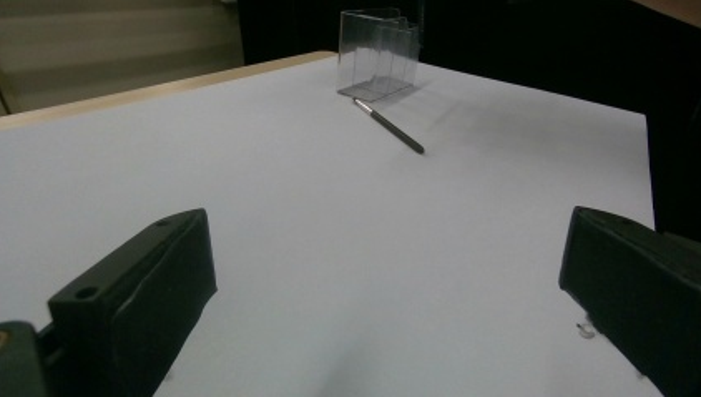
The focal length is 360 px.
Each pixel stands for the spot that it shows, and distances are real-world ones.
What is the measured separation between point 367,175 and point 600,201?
208 mm

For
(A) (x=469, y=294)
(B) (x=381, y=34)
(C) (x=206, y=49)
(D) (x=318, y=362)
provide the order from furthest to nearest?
(C) (x=206, y=49) → (B) (x=381, y=34) → (A) (x=469, y=294) → (D) (x=318, y=362)

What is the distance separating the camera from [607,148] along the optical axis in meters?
0.415

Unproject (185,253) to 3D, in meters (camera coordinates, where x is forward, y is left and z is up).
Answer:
(0.077, 0.035, -0.012)

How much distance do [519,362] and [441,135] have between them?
27.3cm

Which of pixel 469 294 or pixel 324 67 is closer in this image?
pixel 469 294

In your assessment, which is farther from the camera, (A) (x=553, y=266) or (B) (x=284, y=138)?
(B) (x=284, y=138)

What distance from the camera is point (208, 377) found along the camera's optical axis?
0.514ft

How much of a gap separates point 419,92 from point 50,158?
0.433 metres

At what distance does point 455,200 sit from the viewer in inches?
11.68

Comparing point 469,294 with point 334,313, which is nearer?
point 334,313

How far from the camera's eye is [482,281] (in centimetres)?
22.2

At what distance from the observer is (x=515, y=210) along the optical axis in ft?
0.959

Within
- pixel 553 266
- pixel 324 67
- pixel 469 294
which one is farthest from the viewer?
pixel 324 67

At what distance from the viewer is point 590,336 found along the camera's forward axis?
19.6 centimetres

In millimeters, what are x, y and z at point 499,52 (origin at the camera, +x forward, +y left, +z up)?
(982, -407, 401)

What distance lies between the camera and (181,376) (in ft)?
0.512

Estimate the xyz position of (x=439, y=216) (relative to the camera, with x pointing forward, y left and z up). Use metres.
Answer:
(0.275, -0.068, -0.014)

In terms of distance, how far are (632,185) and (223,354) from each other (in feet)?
1.277

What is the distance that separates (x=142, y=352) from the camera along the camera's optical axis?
6.3 centimetres

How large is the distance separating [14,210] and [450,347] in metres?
0.286

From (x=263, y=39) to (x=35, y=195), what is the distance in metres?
1.301

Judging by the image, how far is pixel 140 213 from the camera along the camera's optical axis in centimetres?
24.5
